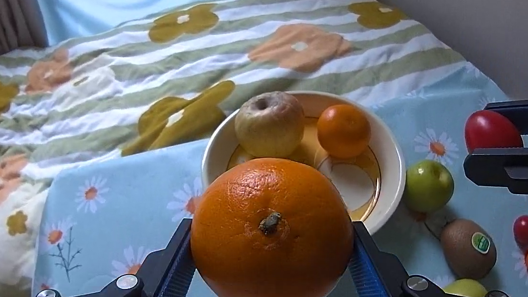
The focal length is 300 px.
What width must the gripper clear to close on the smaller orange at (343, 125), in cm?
I'd put it at 5.5 cm.

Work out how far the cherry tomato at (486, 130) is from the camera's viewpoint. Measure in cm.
11.1 cm from the camera.

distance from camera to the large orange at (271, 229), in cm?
That's 8.4 cm.

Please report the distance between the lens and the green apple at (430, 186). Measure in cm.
It's about 23.6 cm away.

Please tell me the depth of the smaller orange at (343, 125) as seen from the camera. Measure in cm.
About 28.4 cm.

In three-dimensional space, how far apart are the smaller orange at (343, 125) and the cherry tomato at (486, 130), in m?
Somewhere around 0.176 m.

